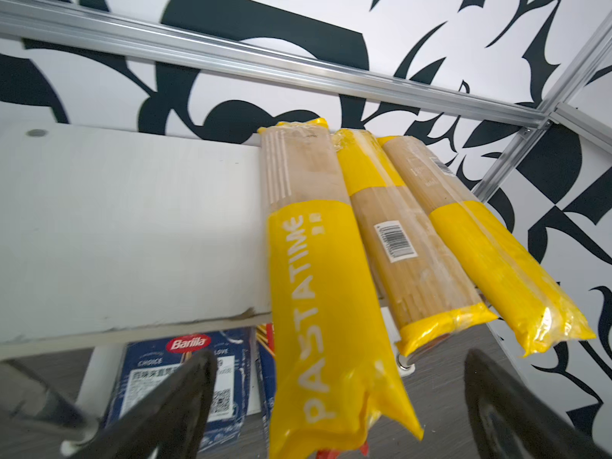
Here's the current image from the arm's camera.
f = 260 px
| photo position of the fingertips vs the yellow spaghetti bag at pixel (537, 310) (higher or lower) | Lower |
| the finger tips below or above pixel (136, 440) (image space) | Above |
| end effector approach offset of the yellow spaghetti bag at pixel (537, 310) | 10.1 centimetres |
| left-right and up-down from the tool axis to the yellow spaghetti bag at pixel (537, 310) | Right by 17.4 centimetres, then down by 7.7 centimetres |
